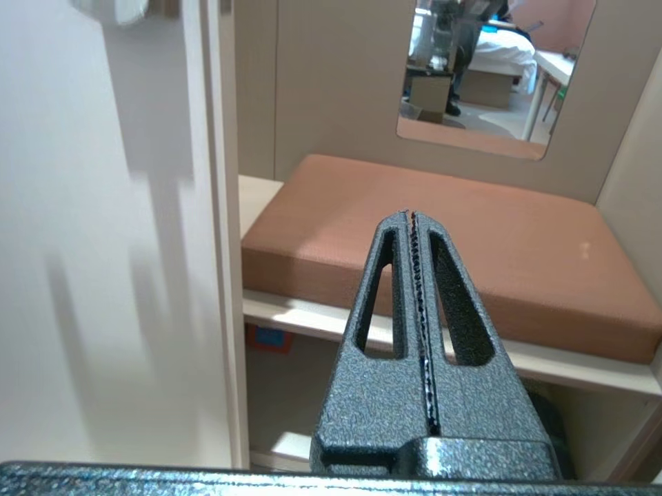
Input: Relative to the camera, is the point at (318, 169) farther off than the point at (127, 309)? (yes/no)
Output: yes
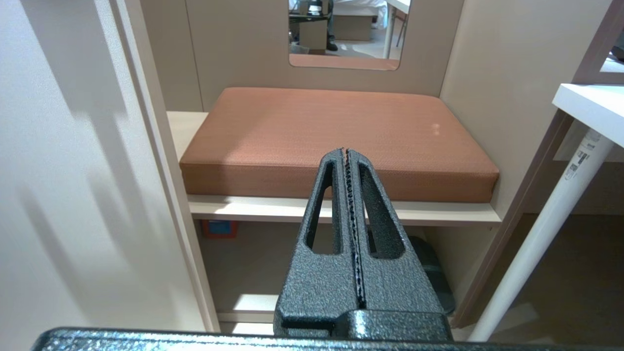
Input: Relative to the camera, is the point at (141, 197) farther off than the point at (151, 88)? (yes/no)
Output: yes
